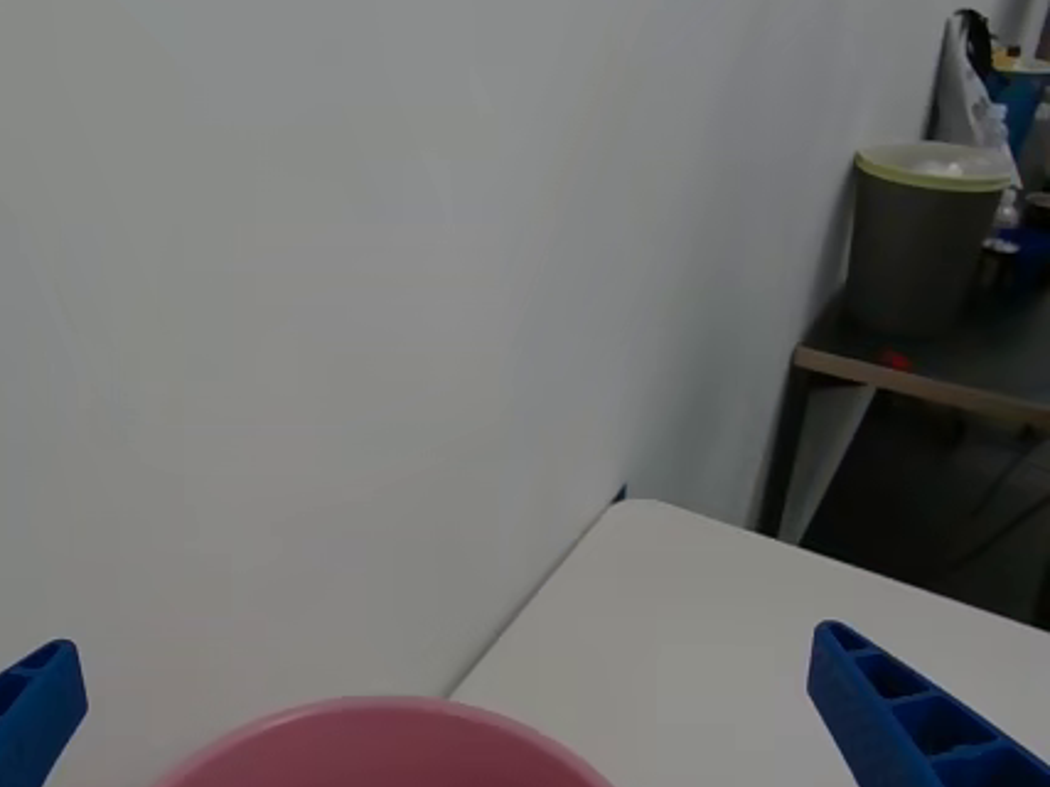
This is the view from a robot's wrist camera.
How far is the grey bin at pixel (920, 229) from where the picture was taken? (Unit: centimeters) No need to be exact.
approximately 130 centimeters
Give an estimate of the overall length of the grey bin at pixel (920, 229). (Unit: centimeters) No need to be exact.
approximately 28 centimeters
